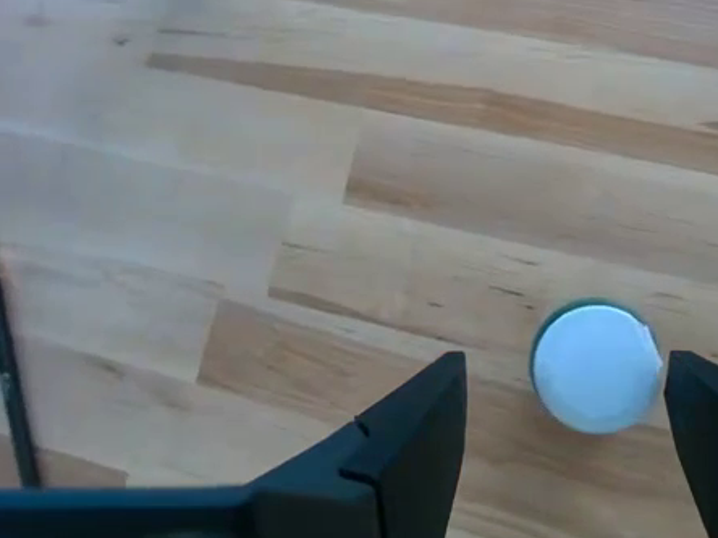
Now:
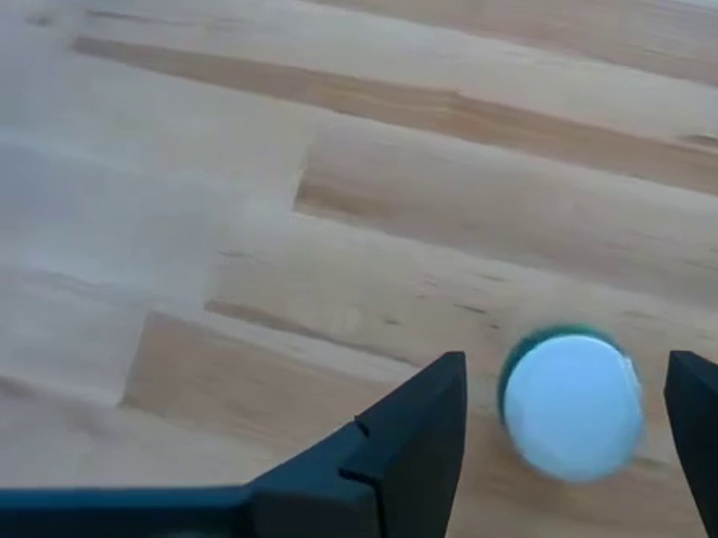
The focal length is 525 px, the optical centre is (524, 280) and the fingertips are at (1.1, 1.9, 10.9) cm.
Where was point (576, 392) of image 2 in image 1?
[599, 356]
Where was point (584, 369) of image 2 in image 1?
[606, 335]
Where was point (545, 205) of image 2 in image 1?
[575, 193]
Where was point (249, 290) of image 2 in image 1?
[306, 278]
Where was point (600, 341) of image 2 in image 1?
[620, 311]
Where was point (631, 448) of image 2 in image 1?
[651, 401]
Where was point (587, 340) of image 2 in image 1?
[609, 310]
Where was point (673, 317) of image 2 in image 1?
[700, 297]
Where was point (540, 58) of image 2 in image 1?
[570, 53]
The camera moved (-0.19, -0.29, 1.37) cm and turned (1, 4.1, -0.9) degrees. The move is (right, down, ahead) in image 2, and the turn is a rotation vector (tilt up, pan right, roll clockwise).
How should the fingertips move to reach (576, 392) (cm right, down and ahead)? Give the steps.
Same point in image 1: (599, 356)
Lens distortion: small
Corrected for the turn = (599, 356) rotated by (-1, -4.1, 0.9) degrees = (560, 366)
Parallax in y = 366 - 392 = -26 px
Pixels from centre = 366 - 280 = 86 px
Depth = (focal length × move down - pixels from centre × move ahead) / parallax = (525 × (-0.29) - 86 × 1.37) / (-26) = (-152.25 - 117.82) / (-26) = -270.07 / (-26) = 10.4 cm
Right of the camera = (x - centre x) × depth / focal length = (576 - 524) × 10.4 / 525 = 1.0 cm
Down from the camera = (y - centre y) × depth / focal length = (392 - 280) × 10.4 / 525 = 2.2 cm
From the fingertips = (right, down, depth) - fingertips = (1.0, 2.2, 10.4) - (1.1, 1.9, 10.9) = (-0.1, 0.3, -0.5) cm
Would closing now pinch that exact spot? yes
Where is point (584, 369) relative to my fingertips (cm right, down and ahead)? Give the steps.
Same point in image 1: (606, 335)
Lens distortion: small
Corrected for the turn = (606, 335) rotated by (-1, -4.1, 0.9) degrees = (567, 345)
Parallax in y = 345 - 369 = -24 px
Pixels from centre = 345 - 280 = 65 px
Depth = (focal length × move down - pixels from centre × move ahead) / parallax = (525 × (-0.29) - 65 × 1.37) / (-24) = (-152.25 - 89.05) / (-24) = -241.3 / (-24) = 10.1 cm
Right of the camera = (x - centre x) × depth / focal length = (584 - 524) × 10.1 / 525 = 1.2 cm
Down from the camera = (y - centre y) × depth / focal length = (369 - 280) × 10.1 / 525 = 1.7 cm
From the fingertips = (right, down, depth) - fingertips = (1.2, 1.7, 10.1) - (1.1, 1.9, 10.9) = (0.1, -0.2, -0.8) cm
Would closing now pinch that exact spot? yes
